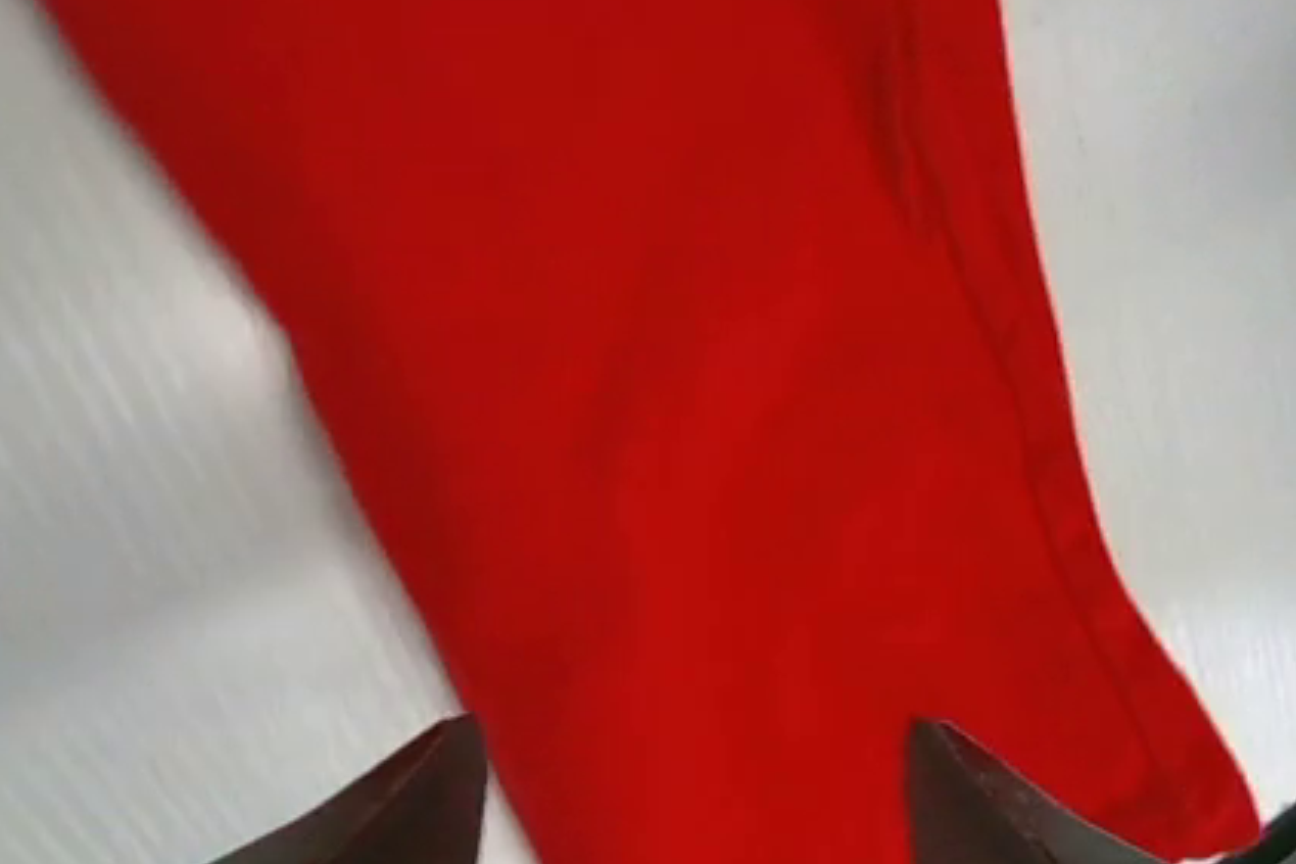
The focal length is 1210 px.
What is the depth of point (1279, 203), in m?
0.282
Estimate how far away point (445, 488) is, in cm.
21.2
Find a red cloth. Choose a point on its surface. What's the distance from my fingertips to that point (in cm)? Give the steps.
Where the fingertips would meet: at (690, 746), depth ~ 14.9 cm
Red cloth: at (605, 160), depth ~ 20.9 cm
Ahead = object depth - fingertip depth = 20.9 - 14.9 = 6.0 cm
Right of the fingertips ~ -1.6 cm
Down from the fingertips ~ -9.5 cm
Distance = sqrt(ahead**2 + right**2 + down**2) = sqrt(6.0**2 + (-1.6)**2 + (-9.5)**2) = 11.3 cm
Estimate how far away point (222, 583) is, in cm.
20.3
